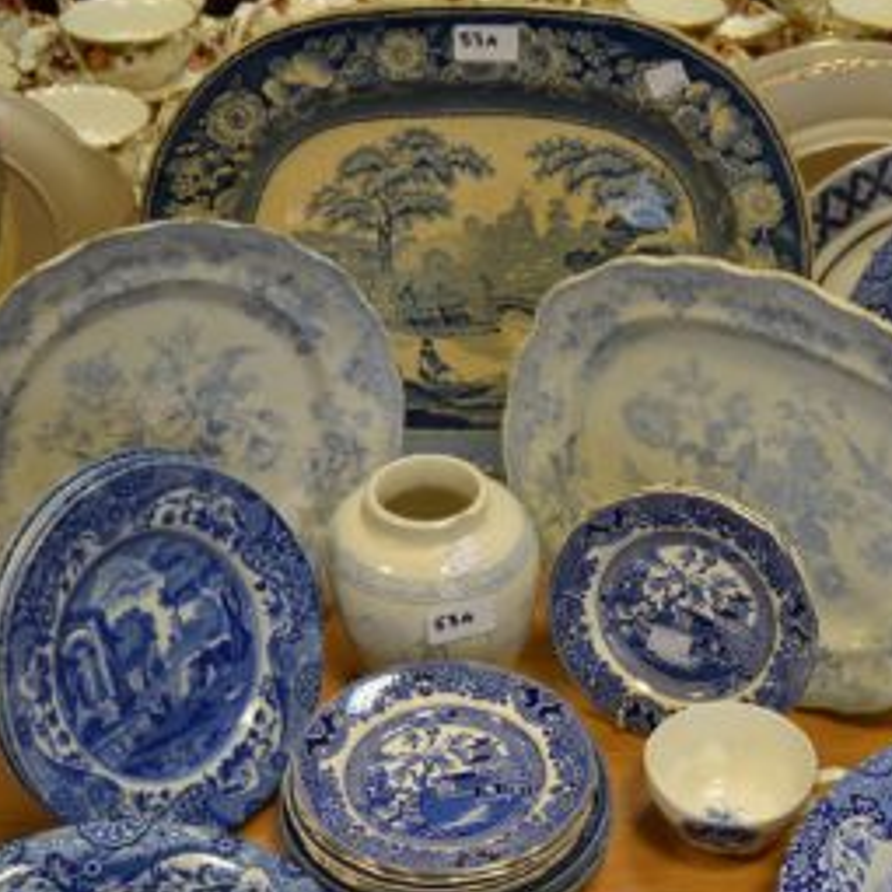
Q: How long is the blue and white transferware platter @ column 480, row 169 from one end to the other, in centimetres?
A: 35.3 cm
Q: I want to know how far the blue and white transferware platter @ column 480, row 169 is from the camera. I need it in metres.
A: 1.395 m
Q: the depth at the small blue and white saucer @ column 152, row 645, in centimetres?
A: 127.9 cm
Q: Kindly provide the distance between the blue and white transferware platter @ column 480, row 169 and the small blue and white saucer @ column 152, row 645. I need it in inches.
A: 13.0 in
